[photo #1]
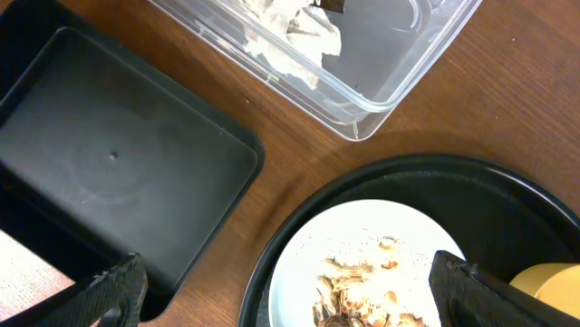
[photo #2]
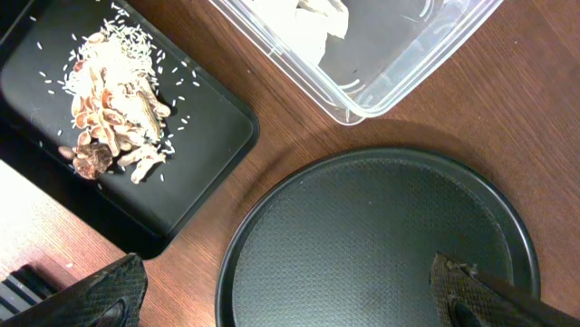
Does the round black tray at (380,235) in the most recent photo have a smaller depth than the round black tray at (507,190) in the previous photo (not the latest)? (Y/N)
N.
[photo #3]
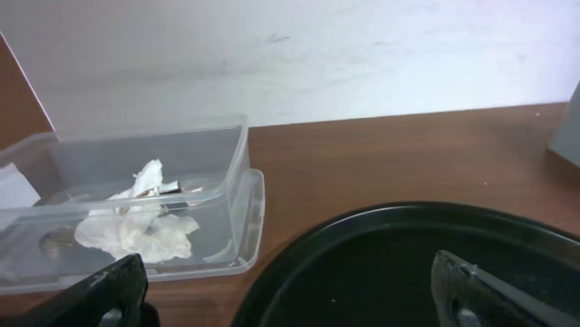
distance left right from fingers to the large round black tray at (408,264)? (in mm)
Right 116 mm.
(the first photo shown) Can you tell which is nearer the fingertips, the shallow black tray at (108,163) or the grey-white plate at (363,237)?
The grey-white plate.
